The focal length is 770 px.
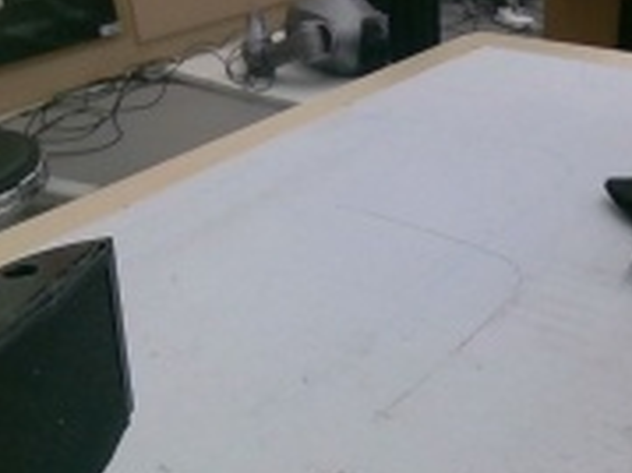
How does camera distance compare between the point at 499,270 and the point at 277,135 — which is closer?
the point at 499,270

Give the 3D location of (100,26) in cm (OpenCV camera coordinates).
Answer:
(-75.1, -74.6, 280.5)

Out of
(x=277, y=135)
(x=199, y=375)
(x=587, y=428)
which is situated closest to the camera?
(x=587, y=428)

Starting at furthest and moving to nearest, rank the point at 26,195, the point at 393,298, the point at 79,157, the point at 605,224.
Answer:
the point at 79,157 > the point at 26,195 > the point at 605,224 > the point at 393,298

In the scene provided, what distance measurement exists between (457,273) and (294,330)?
0.282 feet

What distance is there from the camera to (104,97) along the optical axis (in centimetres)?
268.6

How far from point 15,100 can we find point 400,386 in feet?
8.579

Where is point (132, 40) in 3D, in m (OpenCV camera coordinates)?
(-0.659, -0.719, 2.886)

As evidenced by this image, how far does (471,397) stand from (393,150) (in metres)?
0.250

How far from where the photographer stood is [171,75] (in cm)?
279.7

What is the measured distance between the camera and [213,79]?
266.7 centimetres

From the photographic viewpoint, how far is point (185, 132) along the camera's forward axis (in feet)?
7.653

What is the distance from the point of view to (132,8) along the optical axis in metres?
2.844

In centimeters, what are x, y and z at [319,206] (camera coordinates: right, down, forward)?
(0.4, -1.7, 44.8)

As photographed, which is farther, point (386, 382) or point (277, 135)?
point (277, 135)

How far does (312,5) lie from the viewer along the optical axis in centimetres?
253.8

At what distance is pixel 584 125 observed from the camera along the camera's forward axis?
522 mm

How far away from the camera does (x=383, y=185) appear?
18.35 inches

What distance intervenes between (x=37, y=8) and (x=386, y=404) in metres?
2.653

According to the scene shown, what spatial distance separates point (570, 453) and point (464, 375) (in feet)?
0.183

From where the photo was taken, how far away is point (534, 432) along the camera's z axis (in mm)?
272

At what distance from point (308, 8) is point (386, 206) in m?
2.226

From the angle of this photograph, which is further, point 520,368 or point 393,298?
point 393,298
